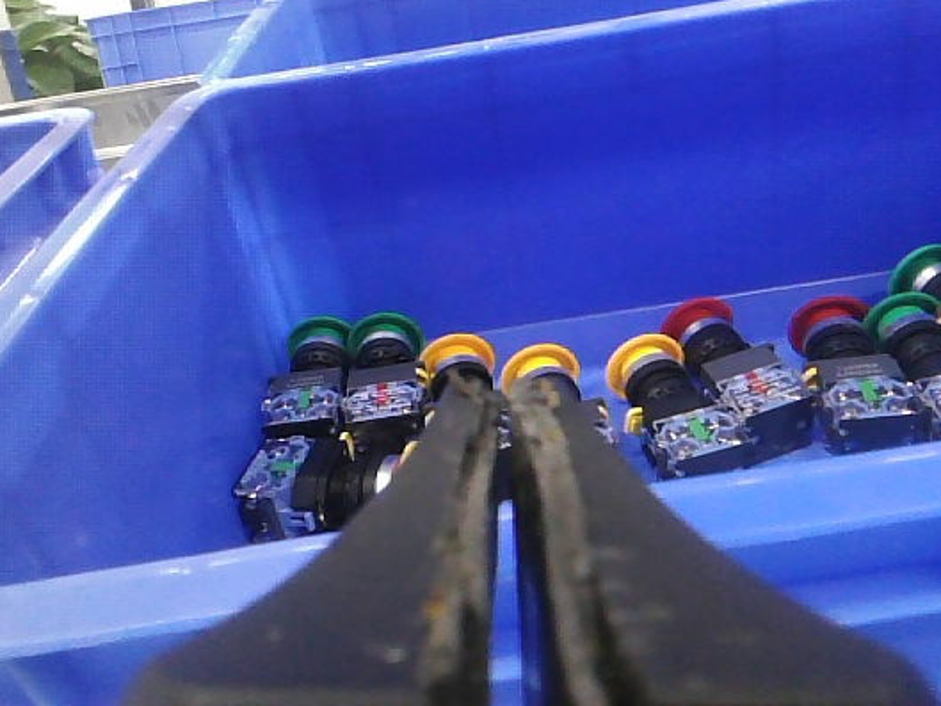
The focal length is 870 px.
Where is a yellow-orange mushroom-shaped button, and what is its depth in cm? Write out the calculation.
Position in the image: (646, 345)
Edge pixels: (607, 379), (674, 339)
Apparent size = sqrt((674 - 607)^2 + (379 - 339)^2) = 78 px
Actual size ≈ 3.7 cm
Distance = focal length * actual size / apparent size = 870 * 3.7 / 78 = 41.3 cm
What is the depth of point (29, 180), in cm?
34.7
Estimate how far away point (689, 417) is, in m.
0.37
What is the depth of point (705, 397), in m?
0.38
